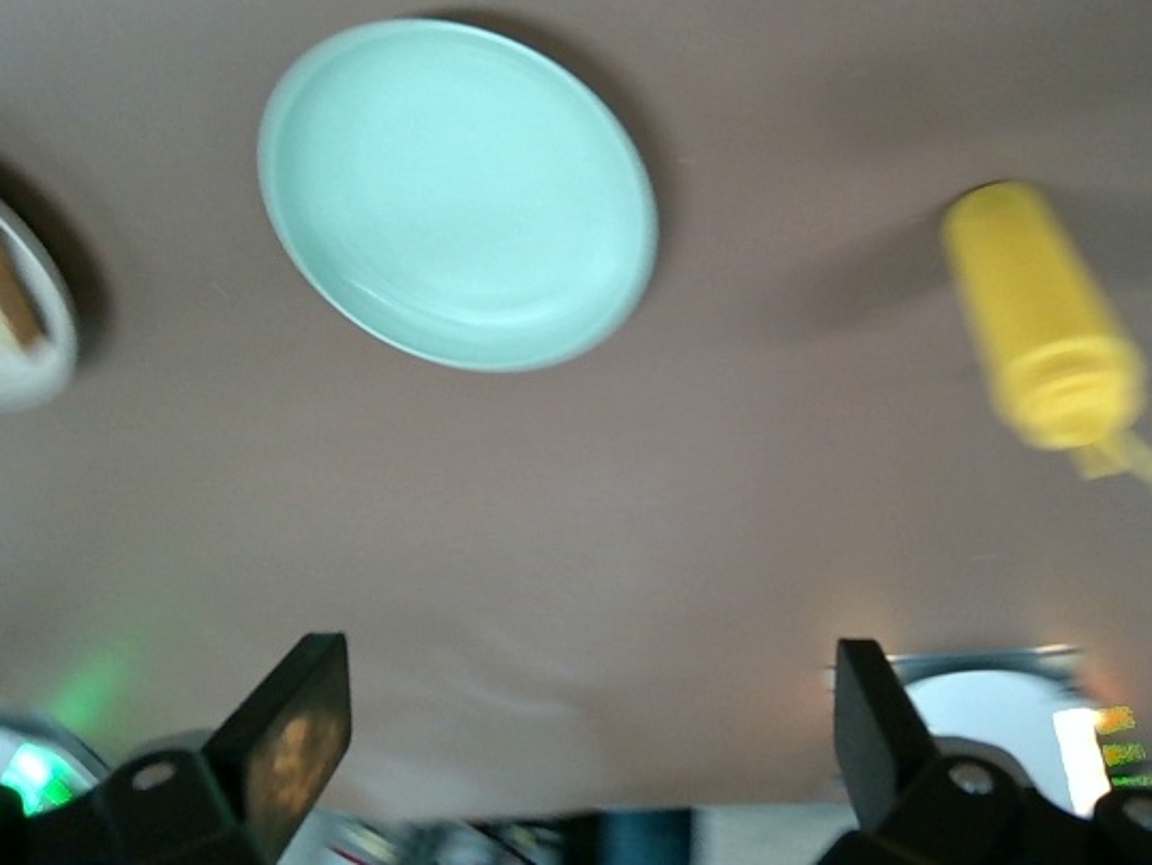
- Does the green plate @ (459,195) fit in 400 mm of space side to side?
= Yep
- Depth-wise, which is further back, the green plate @ (459,195) or the yellow bottle @ (1063,362)?
= green plate
- How far is the green plate @ (459,195) located from the yellow bottle @ (1063,362)? [millimetres] Leave out the unit.
= 301
